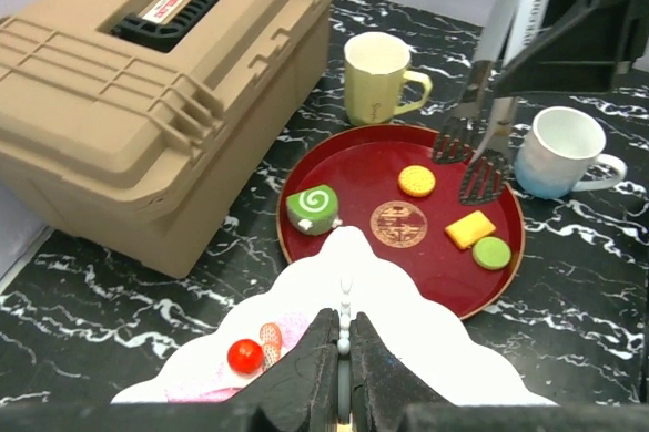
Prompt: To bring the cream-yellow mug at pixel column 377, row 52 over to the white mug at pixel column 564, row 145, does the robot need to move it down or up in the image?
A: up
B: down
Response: B: down

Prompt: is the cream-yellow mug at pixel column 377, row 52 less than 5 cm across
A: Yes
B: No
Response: B: No

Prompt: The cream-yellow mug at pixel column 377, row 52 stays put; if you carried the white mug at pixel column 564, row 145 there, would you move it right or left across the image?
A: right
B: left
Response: B: left

